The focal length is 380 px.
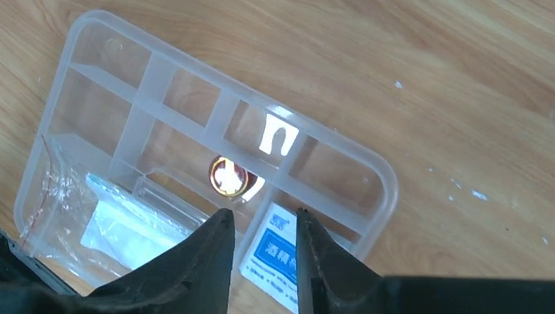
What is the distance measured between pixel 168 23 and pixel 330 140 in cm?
12.0

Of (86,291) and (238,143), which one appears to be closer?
(238,143)

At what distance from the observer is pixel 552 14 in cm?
17.9

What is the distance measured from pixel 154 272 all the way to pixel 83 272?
0.20 meters

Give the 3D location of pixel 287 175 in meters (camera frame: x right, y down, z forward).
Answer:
(0.006, 0.011, 0.220)

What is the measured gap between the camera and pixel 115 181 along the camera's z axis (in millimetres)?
223

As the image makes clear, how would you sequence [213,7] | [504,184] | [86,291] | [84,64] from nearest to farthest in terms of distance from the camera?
[504,184]
[213,7]
[84,64]
[86,291]

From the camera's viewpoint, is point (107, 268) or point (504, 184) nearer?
point (504, 184)

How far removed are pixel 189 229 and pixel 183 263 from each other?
0.14 m

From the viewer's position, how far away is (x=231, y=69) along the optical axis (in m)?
0.22

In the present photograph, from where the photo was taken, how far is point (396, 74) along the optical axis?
0.20 m

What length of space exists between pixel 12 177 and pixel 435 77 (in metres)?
0.29

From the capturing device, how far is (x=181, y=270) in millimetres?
85

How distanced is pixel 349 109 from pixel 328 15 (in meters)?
0.05

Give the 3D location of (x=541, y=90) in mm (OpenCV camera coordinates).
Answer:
(126, -32, 183)

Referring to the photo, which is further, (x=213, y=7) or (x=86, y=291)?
(x=86, y=291)

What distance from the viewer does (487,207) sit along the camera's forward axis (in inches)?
7.64

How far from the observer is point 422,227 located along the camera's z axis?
204mm

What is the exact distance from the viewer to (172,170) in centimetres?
23.9

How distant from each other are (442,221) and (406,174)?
31 mm

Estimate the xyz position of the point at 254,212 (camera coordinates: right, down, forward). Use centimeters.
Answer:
(-1.3, 3.3, 22.5)

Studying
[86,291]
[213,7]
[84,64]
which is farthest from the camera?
[86,291]

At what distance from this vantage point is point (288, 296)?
0.692 feet
